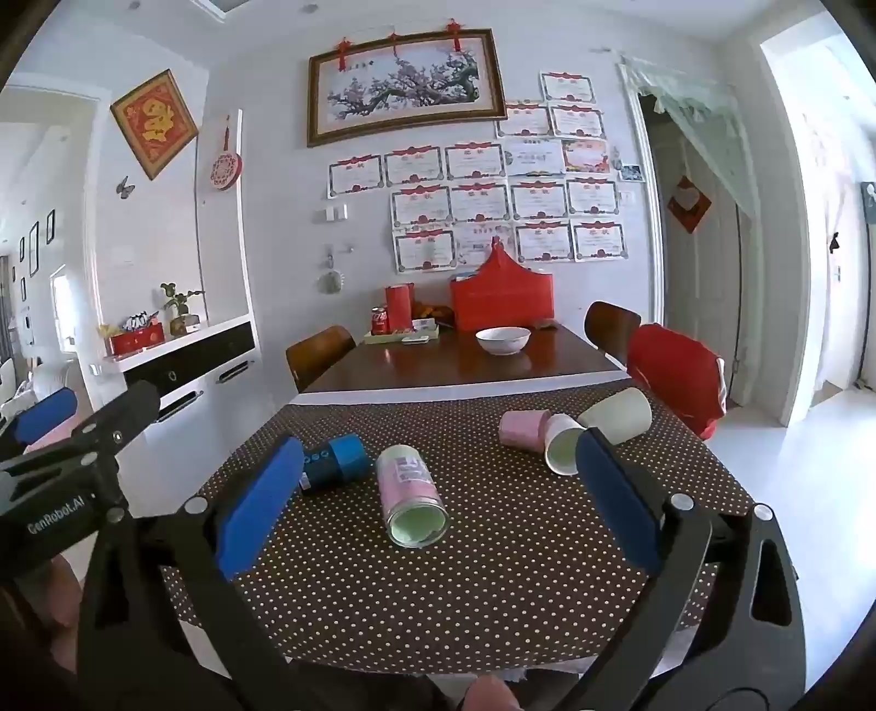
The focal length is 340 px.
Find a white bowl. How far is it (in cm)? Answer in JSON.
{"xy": [500, 342], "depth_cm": 99.2}
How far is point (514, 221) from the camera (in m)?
1.47
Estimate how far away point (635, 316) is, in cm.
102.3
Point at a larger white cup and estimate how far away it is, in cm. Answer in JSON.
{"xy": [622, 415], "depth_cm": 44.9}
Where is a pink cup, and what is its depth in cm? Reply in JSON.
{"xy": [521, 428], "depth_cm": 48.8}
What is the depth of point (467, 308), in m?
1.37
